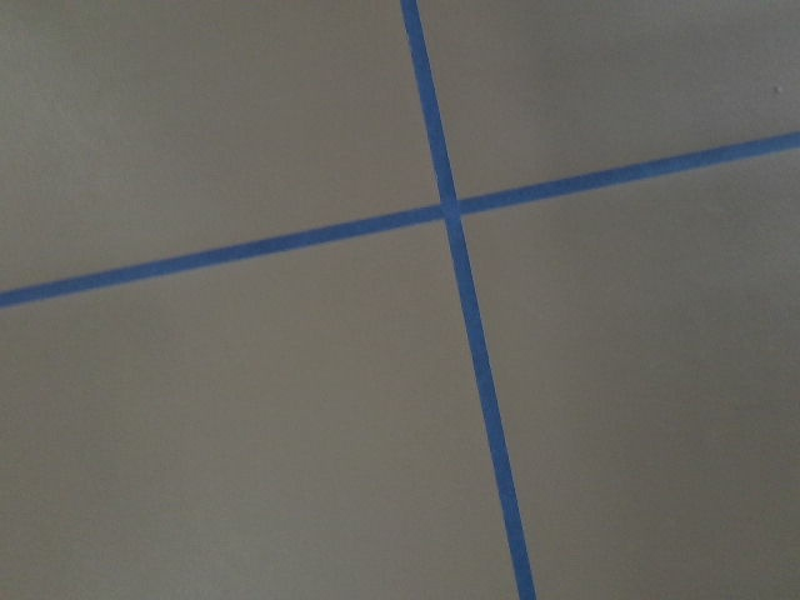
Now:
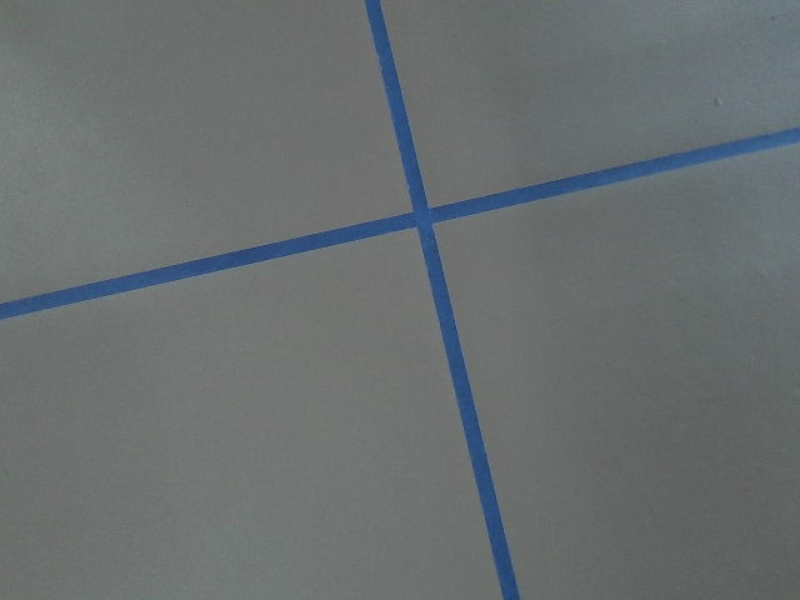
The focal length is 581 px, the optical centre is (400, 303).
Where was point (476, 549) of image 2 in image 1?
[495, 551]
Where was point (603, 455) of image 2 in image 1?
[630, 462]
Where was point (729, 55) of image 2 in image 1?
[792, 36]
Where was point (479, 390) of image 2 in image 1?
[503, 392]
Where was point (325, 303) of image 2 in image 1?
[347, 296]
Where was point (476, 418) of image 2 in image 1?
[500, 420]
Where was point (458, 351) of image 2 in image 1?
[483, 351]
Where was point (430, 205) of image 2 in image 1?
[459, 197]
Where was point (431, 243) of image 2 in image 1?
[459, 236]
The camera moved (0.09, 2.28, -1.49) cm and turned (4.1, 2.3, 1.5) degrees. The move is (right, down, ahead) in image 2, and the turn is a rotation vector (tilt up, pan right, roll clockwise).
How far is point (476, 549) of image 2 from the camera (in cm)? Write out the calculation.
Match in image 1: (495, 551)
Lens distortion: small
With the camera's turn undone = (495, 551) rotated by (-4.1, -2.3, -1.5) degrees = (481, 598)
Parallax in y = 598 − 549 = 49 px
Pixels from centre = 598 − 303 = 295 px
Depth = (focal length × move down − pixels from centre × move ahead) / parallax = (581 × 2.28 − 295 × (-1.49)) / 49 = (1324.68 − (-439.55)) / 49 = 1764.23 / 49 = 36.0 cm
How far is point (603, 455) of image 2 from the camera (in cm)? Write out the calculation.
Match in image 1: (630, 462)
Lens distortion: small
With the camera's turn undone = (630, 462) rotated by (-4.1, -2.3, -1.5) degrees = (613, 499)
Parallax in y = 499 − 455 = 44 px
Pixels from centre = 499 − 303 = 196 px
Depth = (focal length × move down − pixels from centre × move ahead) / parallax = (581 × 2.28 − 196 × (-1.49)) / 44 = (1324.68 − (-292.04)) / 44 = 1616.72 / 44 = 36.7 cm
